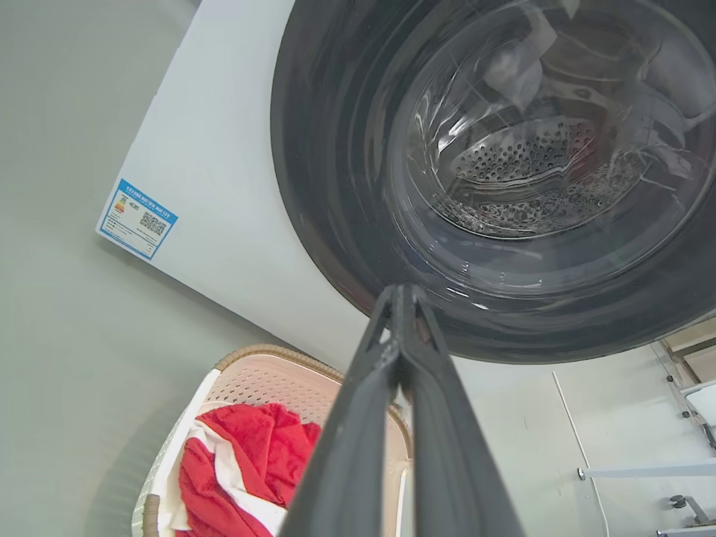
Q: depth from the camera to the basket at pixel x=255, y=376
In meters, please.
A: approx. 0.463 meters
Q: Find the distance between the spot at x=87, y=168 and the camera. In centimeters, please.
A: approx. 56.5 centimeters
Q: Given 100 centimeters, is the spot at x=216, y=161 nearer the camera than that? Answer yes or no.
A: yes
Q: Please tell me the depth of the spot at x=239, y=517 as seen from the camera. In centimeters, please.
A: approx. 38.5 centimeters
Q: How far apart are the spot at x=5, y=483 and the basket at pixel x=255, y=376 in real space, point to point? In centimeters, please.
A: approx. 24.2 centimeters
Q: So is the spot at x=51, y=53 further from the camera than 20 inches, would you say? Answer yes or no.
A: yes
